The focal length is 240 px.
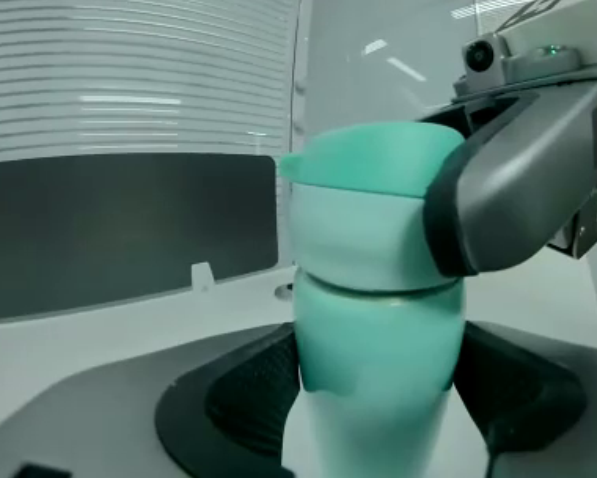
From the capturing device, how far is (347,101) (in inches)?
23.15

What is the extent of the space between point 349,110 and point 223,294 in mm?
552

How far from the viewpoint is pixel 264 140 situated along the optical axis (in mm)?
519

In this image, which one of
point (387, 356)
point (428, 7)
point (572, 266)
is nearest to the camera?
point (387, 356)

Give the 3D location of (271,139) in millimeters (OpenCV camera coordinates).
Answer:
(-70, -221, 523)

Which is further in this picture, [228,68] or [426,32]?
[426,32]

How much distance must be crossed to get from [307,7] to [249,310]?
0.703 m

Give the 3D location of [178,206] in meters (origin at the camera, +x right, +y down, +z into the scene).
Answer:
(-0.216, -0.053, 0.429)

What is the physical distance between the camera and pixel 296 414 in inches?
8.42

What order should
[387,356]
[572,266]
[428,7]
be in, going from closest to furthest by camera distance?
[387,356] < [572,266] < [428,7]

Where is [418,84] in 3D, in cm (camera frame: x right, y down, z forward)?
(42.8, -60.1, 71.1)

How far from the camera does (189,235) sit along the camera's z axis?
0.450m

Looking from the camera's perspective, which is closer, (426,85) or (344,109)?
(344,109)

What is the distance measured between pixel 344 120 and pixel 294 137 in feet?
0.564

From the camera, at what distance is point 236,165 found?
465 millimetres

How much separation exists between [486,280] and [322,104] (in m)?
0.583

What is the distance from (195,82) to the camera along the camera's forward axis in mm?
422

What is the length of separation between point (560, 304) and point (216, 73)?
808 millimetres

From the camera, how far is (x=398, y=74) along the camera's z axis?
0.652 m

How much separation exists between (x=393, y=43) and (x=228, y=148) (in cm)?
67.1

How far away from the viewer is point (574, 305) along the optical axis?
233 mm

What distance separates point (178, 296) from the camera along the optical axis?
0.457 metres
